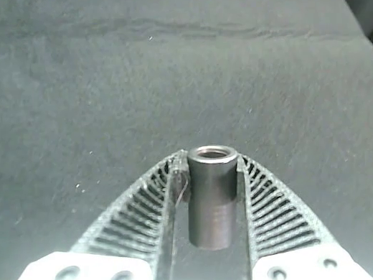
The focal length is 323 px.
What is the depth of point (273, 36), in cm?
33.1
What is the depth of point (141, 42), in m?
0.24
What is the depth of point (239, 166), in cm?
12.9
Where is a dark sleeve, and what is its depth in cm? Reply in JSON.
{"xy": [211, 195], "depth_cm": 12.5}
